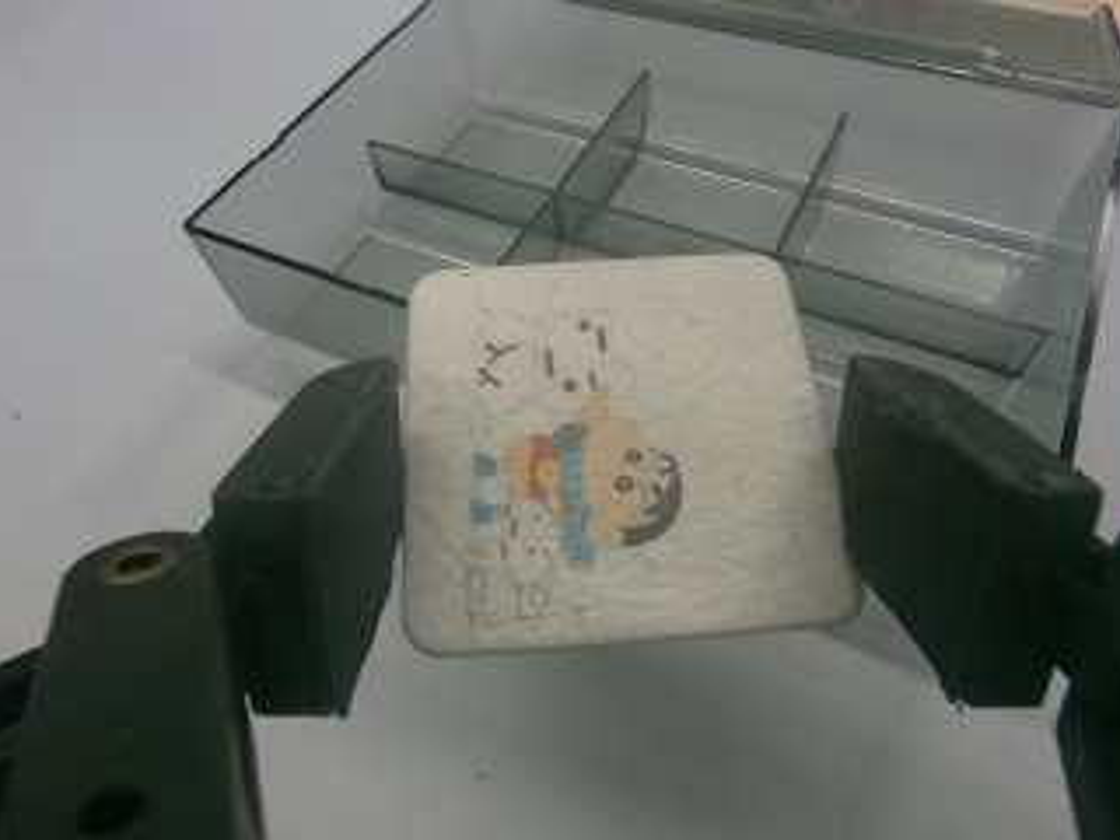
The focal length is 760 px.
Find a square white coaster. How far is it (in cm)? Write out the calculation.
Pixel: (624, 495)
Endpoints: (407, 466), (823, 436)
Span in the image = sqrt((823 - 407)^2 + (466 - 436)^2) = 417 px
True span: about 5.1 cm
Distance from the camera = focal length * true span / span in the image = 760 * 5.1 / 417 = 9.3 cm
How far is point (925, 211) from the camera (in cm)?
21.1
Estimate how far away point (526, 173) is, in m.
0.238
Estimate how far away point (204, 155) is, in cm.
26.1
